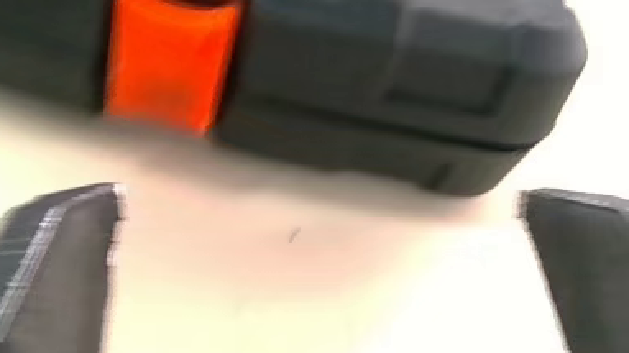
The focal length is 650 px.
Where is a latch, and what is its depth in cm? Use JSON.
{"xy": [169, 51], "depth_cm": 15.7}
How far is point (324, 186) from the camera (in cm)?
19.8
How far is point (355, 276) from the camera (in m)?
0.179
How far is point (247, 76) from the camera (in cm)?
16.6
